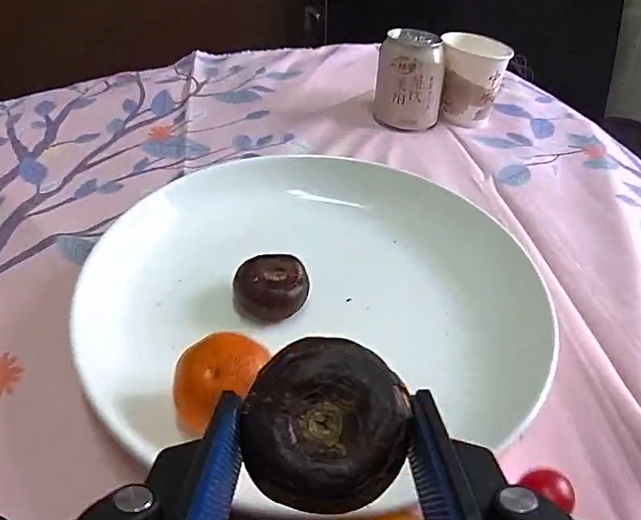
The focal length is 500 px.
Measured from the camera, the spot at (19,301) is 0.28 m away.
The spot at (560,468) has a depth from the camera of 0.21 m.
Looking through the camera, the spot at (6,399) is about 0.23 m away.
